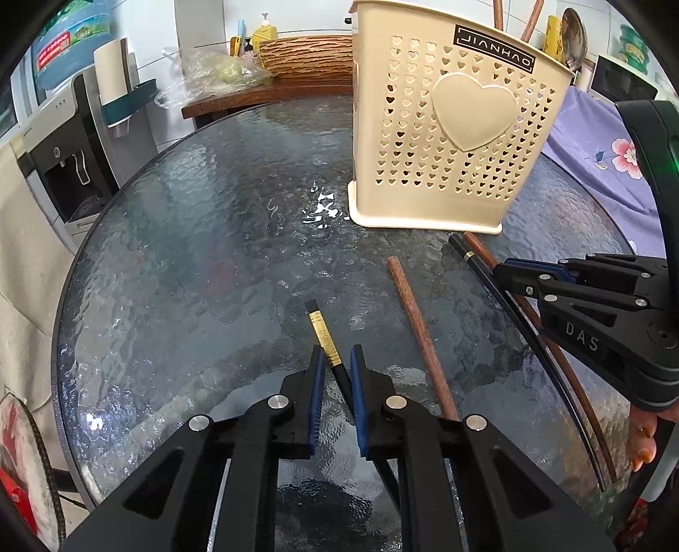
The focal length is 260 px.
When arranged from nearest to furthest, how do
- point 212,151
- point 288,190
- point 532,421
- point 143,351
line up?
point 532,421
point 143,351
point 288,190
point 212,151

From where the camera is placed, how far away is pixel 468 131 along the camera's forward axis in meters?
0.12

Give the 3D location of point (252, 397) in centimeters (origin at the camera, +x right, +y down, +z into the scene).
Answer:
(-4.4, 5.7, 11.9)

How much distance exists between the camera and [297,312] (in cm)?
14.8

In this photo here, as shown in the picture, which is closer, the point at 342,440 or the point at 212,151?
the point at 342,440

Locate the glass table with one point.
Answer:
[191, 254]

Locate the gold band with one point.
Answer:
(324, 337)

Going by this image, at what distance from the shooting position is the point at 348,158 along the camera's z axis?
0.26 m

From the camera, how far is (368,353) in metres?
0.14

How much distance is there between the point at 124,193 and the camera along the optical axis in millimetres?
238

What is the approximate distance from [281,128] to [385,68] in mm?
274

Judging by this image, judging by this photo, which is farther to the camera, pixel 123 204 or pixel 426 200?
pixel 123 204

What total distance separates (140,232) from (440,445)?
0.893 feet

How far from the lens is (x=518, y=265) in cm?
13.7

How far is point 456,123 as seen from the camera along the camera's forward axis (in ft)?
0.39

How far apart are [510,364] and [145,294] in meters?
0.25

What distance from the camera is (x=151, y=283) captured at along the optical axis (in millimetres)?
158

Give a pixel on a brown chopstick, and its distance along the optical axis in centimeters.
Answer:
[418,335], 13.5 centimeters

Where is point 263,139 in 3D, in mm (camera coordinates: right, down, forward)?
(-100, -193, 295)

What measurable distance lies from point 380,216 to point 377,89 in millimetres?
94
